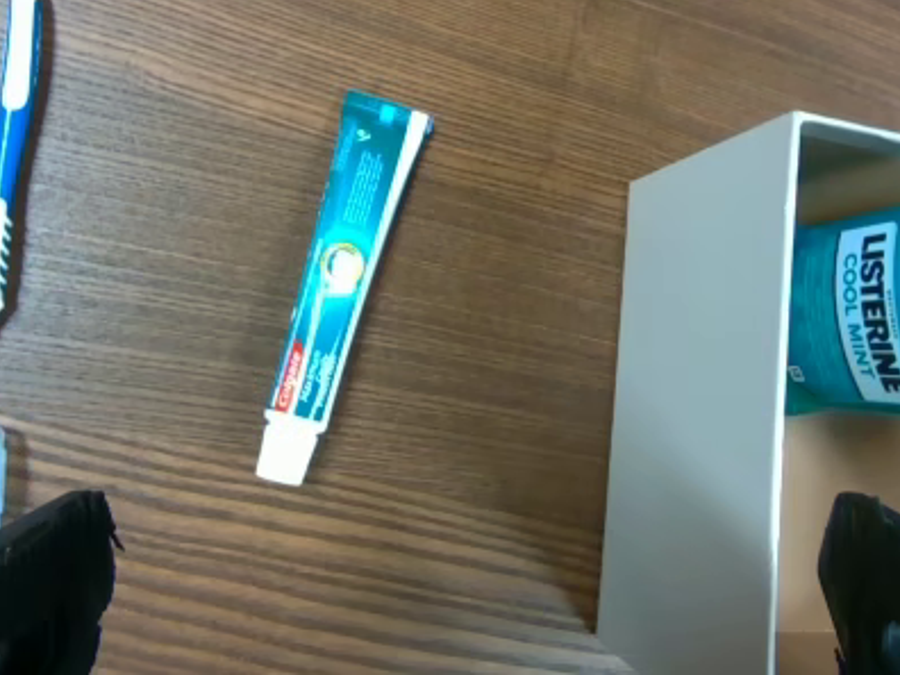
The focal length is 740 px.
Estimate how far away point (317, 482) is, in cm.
26.4
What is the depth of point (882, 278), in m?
0.226
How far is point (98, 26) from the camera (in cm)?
26.0
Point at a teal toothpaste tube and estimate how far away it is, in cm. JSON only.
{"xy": [382, 128], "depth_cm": 27.7}
